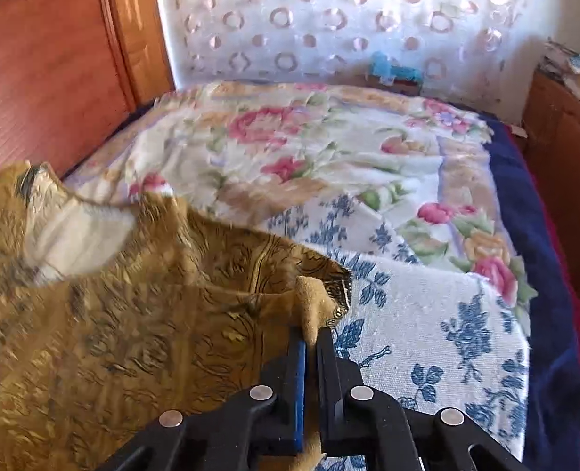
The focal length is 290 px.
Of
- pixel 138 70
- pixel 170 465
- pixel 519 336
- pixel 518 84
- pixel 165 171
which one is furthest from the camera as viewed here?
pixel 138 70

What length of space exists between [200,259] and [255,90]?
109.4 centimetres

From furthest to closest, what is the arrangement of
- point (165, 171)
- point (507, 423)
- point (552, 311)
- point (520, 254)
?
1. point (165, 171)
2. point (520, 254)
3. point (552, 311)
4. point (507, 423)

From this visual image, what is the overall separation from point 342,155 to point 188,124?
57.1 cm

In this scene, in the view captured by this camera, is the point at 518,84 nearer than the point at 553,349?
No

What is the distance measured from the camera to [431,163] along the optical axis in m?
0.667

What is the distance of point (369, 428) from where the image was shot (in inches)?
2.37

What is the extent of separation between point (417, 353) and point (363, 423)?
0.060m

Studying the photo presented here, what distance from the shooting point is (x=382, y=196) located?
0.573 metres

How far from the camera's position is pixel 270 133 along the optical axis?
82.2 centimetres

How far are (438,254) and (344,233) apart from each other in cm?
19.7

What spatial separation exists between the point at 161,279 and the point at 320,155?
0.625 meters

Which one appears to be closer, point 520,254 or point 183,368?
point 183,368

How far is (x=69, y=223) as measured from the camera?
0.192 metres

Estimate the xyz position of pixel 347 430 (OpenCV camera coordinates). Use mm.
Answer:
(14, 50, 61)

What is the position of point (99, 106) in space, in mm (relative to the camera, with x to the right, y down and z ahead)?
(-743, -517, 874)

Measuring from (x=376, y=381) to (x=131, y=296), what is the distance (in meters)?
0.131

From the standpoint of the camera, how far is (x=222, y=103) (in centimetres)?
101.8

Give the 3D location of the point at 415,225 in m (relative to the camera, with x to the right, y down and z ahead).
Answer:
(0.235, -0.023, 0.514)

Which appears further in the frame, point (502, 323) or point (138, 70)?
point (138, 70)

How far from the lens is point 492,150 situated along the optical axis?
724 mm

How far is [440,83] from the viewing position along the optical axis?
4.434 ft

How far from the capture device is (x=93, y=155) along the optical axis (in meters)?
0.799
